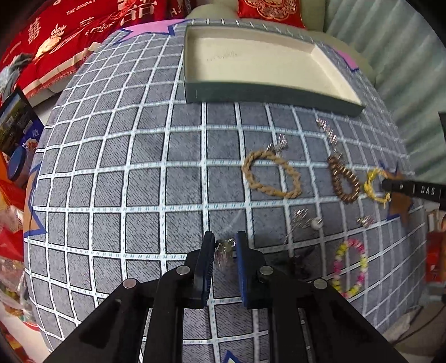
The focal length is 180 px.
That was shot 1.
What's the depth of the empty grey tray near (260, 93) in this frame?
Approx. 7.4 in.

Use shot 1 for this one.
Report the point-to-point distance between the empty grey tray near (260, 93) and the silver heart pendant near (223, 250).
Approx. 7.0 in.

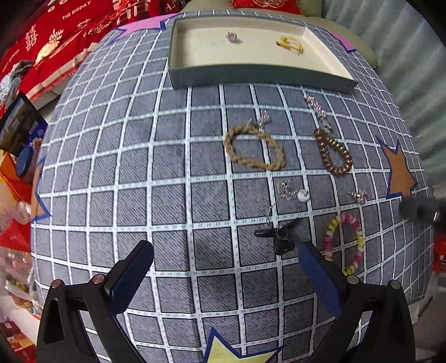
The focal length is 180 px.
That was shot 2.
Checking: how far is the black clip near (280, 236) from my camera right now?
Approx. 5.8 in.

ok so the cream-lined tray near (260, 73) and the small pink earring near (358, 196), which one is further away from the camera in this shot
The cream-lined tray.

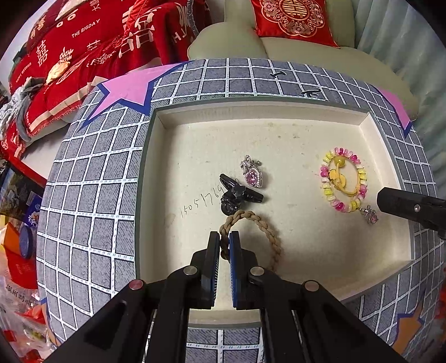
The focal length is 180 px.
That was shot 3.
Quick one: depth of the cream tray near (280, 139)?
Approx. 7.4 in.

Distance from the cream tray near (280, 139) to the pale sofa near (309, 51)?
Approx. 24.0 in.

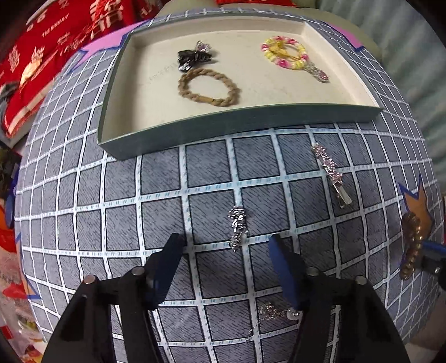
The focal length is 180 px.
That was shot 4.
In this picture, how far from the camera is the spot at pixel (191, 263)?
Approx. 4.3 in.

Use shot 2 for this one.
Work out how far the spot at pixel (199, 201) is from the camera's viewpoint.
Approx. 6.2 in.

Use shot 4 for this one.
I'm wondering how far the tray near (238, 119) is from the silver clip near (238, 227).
Approx. 2.8 in.

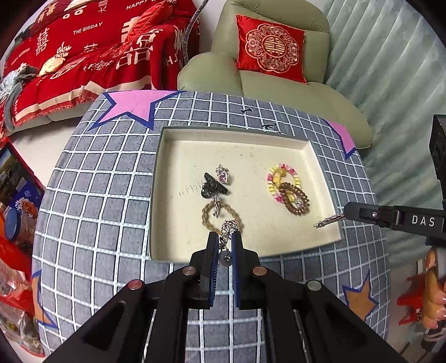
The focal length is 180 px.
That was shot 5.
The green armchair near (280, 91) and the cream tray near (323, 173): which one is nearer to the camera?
The cream tray.

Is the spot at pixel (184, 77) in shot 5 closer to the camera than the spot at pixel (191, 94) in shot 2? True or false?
False.

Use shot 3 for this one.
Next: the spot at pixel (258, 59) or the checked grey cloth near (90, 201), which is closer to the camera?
The checked grey cloth near (90, 201).

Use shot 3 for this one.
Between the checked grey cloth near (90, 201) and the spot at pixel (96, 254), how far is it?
Approx. 2.6 in.

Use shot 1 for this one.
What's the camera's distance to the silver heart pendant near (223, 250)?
Approx. 5.6 in.

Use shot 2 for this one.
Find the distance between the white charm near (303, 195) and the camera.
Approx. 6.2 in.

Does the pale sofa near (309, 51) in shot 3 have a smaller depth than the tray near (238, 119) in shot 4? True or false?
False.

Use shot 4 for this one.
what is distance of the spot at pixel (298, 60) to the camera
Approx. 6.2 in.

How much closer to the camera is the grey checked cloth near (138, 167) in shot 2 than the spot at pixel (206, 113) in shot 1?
1.0 in.

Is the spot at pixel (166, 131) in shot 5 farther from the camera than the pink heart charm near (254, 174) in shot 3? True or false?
True.

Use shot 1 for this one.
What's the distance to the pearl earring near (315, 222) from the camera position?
Approx. 6.1 in.

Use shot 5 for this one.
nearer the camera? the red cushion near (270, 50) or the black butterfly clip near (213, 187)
The black butterfly clip.

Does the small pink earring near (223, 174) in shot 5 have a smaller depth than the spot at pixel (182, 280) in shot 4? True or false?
False.

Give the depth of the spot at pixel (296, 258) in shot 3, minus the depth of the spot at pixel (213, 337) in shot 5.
-0.9 in.

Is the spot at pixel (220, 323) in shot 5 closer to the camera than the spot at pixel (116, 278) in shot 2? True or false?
False.

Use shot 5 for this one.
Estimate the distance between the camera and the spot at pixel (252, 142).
Approx. 12.8 in.

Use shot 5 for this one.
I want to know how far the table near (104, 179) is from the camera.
Approx. 9.5 in.

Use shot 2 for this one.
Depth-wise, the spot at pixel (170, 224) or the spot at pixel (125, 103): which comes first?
The spot at pixel (170, 224).

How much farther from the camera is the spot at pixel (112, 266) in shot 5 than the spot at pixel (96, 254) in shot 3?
1.3 in.

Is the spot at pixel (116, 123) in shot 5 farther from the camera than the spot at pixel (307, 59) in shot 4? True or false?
True.

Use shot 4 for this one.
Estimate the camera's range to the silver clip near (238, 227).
Approx. 4.5 in.

